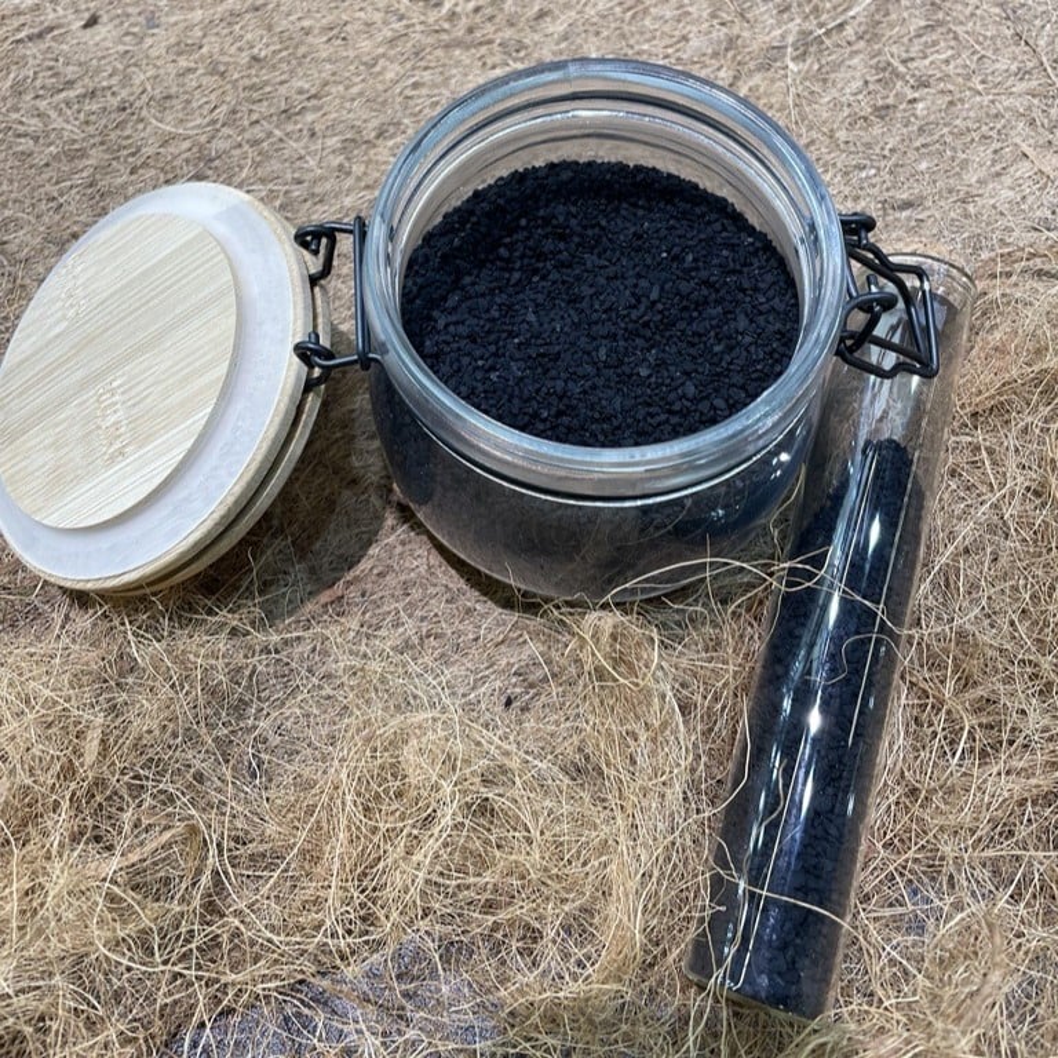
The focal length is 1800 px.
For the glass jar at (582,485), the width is 112 mm.
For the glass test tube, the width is 28 mm.
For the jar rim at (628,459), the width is 95 mm.
